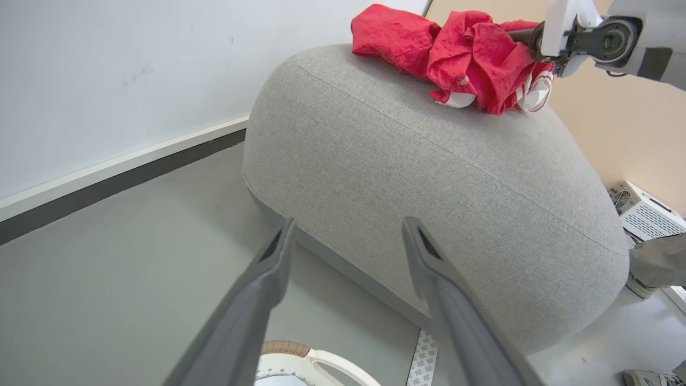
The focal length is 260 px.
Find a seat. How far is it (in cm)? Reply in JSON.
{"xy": [429, 177], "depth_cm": 30.8}
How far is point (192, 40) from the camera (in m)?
0.440
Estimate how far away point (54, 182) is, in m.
0.369
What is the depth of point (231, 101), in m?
0.601
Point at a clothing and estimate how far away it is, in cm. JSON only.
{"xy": [471, 59], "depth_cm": 30.0}
